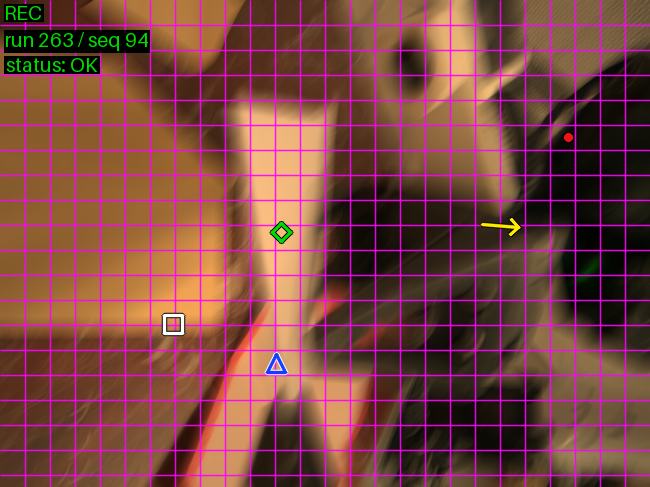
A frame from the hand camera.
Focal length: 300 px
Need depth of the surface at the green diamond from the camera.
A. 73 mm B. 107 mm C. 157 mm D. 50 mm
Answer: A
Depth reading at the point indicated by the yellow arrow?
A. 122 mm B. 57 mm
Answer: A
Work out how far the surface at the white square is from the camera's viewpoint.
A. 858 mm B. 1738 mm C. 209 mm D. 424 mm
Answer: C
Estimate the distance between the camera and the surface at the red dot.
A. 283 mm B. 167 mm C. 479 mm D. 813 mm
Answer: B
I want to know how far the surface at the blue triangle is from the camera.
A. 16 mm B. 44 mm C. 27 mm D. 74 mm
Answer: D
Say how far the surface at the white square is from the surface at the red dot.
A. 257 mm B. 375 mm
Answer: A
